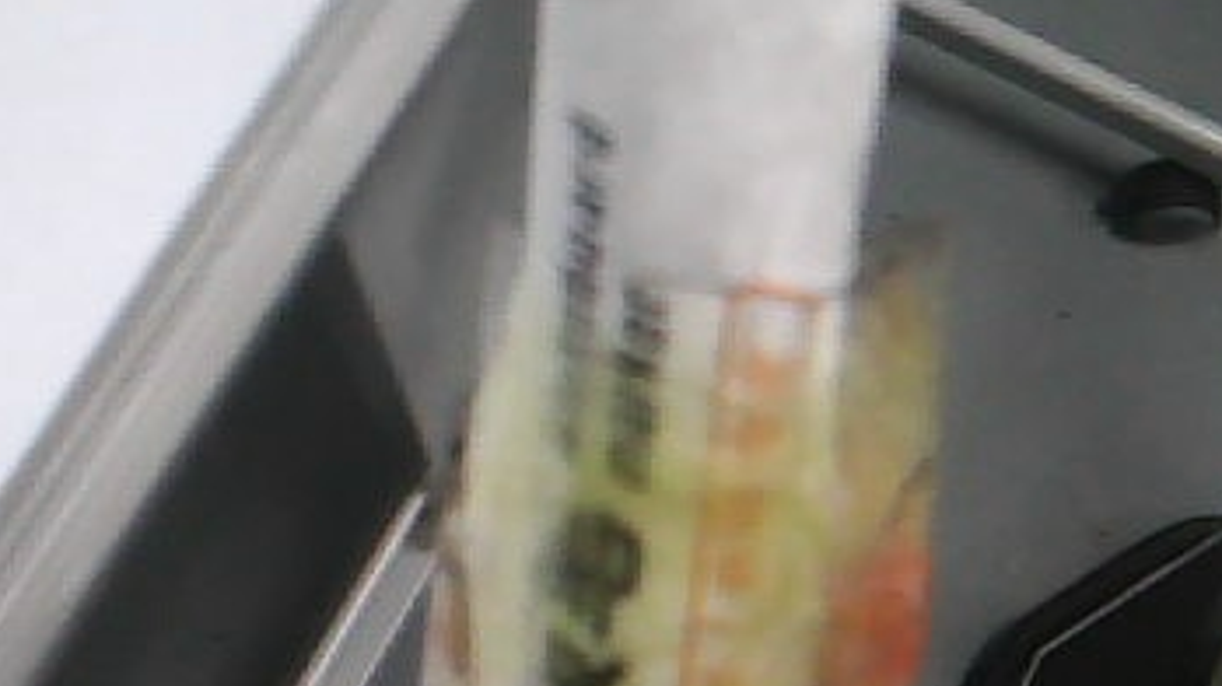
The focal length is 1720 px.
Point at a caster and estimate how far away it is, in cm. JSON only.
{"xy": [1160, 201], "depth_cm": 107.2}
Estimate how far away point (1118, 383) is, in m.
1.08
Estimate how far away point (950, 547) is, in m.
1.06
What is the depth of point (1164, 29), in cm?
112.0
